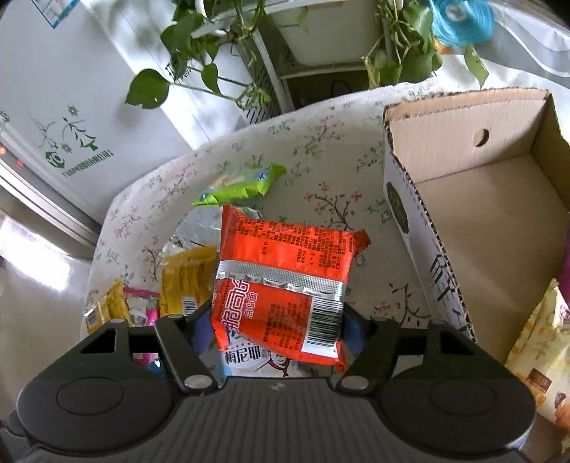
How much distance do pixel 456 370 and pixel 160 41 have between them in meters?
0.41

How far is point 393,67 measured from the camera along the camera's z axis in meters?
0.22

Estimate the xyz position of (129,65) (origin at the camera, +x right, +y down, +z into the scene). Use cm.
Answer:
(-16.8, -20.2, 21.6)

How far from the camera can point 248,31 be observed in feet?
0.65

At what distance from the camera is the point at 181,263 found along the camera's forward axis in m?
0.20

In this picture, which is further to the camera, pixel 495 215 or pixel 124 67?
pixel 124 67

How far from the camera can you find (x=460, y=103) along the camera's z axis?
0.13 metres

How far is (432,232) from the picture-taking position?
11.9cm

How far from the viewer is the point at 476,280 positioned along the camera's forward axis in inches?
5.76

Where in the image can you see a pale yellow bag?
(541, 356)

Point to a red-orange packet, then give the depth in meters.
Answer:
[285,271], 0.125 meters

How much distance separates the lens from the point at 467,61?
0.23 meters

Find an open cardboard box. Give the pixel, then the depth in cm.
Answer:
(405, 199), 15.0 cm

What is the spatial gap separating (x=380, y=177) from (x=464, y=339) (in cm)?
19.2

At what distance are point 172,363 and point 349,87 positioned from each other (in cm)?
75.4

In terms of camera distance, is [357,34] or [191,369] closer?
[191,369]

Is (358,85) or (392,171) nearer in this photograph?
(392,171)

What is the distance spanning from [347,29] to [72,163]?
59.2 centimetres

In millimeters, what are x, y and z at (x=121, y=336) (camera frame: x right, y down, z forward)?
(-50, 30, 70)

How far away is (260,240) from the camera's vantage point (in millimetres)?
133
